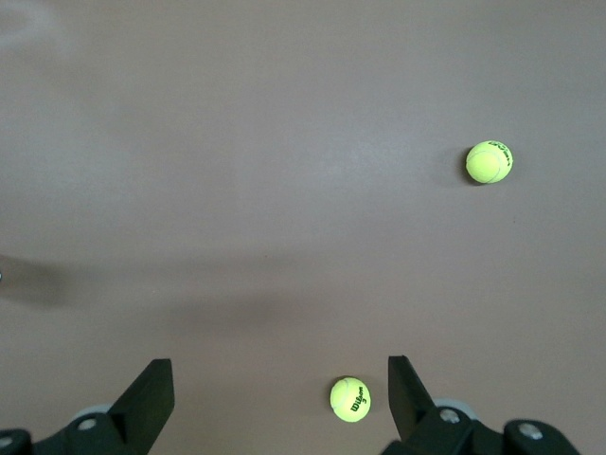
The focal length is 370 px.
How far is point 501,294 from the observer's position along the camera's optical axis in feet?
2.084

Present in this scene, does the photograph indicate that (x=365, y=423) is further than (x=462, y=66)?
Yes

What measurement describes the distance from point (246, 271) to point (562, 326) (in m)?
0.564

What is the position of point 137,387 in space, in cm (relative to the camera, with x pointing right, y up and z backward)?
(-5.8, -5.5, -12.6)

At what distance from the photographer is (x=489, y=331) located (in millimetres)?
641

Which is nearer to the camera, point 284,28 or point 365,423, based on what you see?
point 284,28

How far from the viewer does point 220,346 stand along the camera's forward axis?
65.3 cm

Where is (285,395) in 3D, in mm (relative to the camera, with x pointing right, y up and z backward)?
(-35, -301, -659)

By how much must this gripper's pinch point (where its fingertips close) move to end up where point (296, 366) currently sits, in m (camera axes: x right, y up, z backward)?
(-0.004, -0.186, -0.490)

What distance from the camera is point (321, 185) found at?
626 mm

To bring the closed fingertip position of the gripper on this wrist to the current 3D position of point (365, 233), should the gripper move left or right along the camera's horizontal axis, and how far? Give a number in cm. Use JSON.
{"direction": "right", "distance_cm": 11.4}

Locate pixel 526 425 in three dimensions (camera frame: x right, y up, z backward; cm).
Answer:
(5.8, -5.1, -9.5)

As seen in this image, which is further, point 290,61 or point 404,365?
point 290,61

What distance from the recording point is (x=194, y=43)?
0.610 meters

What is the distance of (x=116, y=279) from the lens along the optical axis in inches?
25.46

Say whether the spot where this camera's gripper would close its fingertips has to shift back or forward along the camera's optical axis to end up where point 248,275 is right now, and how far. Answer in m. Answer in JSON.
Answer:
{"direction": "forward", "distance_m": 0.478}

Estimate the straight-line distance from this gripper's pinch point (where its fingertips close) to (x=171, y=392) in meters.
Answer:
0.048

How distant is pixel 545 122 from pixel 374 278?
1.273ft

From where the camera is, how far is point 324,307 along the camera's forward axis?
0.644m

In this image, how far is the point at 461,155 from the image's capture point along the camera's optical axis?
0.617m

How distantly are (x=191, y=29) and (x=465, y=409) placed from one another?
816mm

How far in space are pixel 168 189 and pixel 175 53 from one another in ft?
0.748

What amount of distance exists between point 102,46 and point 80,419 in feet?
2.237

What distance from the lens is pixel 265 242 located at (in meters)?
0.636

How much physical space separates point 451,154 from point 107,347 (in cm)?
69.5
